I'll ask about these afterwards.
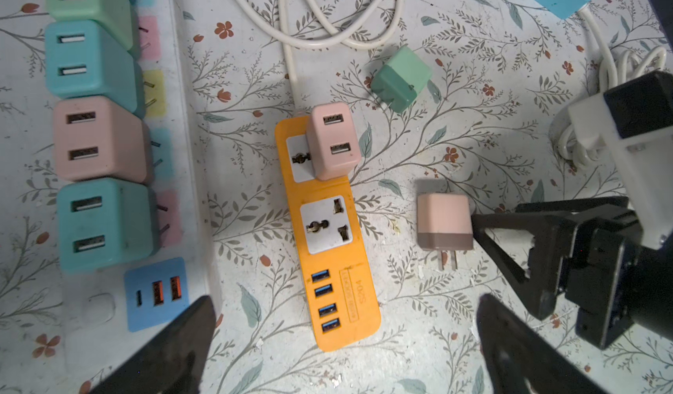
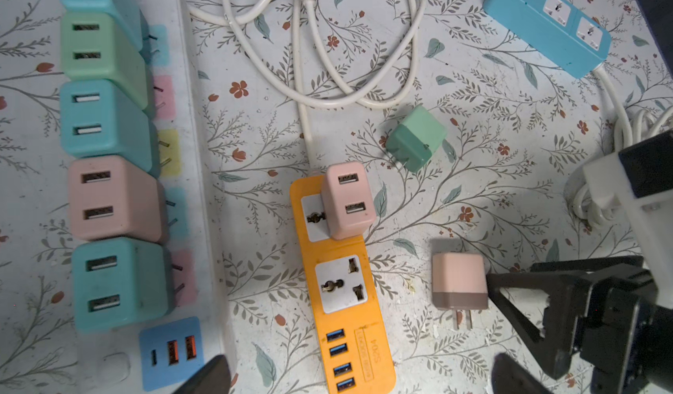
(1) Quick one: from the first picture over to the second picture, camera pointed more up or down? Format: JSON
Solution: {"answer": "up"}
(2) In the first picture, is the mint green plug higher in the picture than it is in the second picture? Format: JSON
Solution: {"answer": "yes"}
